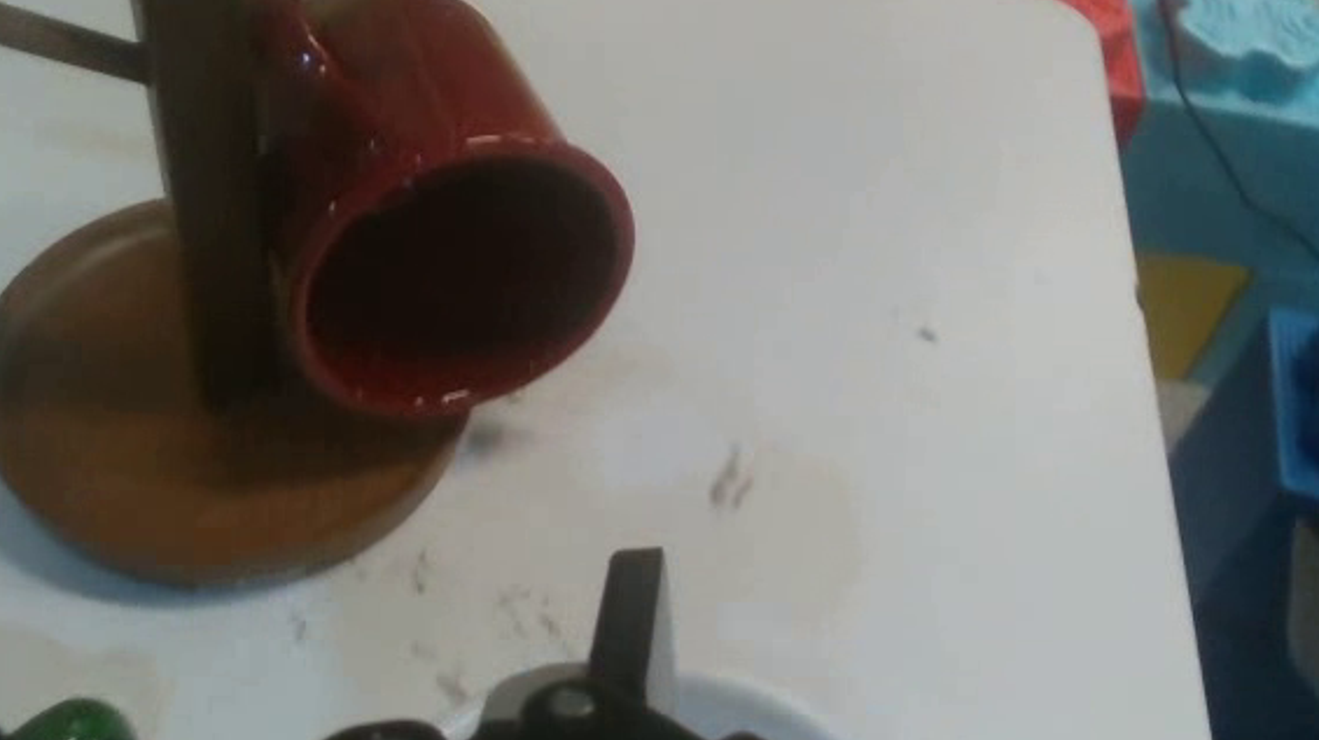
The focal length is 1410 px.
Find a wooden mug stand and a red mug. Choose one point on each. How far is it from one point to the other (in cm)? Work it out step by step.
Wooden mug stand: at (143, 409), depth ~ 43.6 cm
Red mug: at (449, 241), depth ~ 46.9 cm
Difference in the image plane ~ 10.2 cm
Depth difference = 46.9 - 43.6 = 3.3 cm
Total distance = sqrt(difference in the image plane**2 + depth difference**2) = sqrt(10.2**2 + 3.3**2) = 10.7 cm
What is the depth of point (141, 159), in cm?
51.9
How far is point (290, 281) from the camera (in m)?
0.37
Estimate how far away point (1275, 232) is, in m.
1.15
